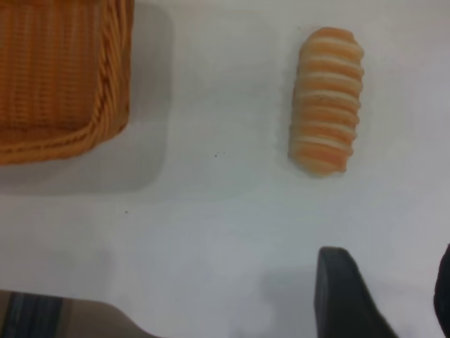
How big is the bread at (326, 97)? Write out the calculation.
Actual size ≈ 14.4 cm
Endpoints: (319, 175), (334, 28)
Apparent size = √((334 − 319)² + (175 − 28)²) = 148 px
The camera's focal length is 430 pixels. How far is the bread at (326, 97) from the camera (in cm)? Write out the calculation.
Distance = focal length × actual size ÷ apparent size = 430 × 14.4 ÷ 148 = 41.8 cm
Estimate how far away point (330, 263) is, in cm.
11.2
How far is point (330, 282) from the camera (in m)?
0.104
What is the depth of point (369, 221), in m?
0.404
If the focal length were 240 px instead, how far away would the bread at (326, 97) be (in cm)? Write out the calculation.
Distance = focal length × actual size ÷ apparent size = 240 × 14.4 ÷ 148 = 23.4 cm
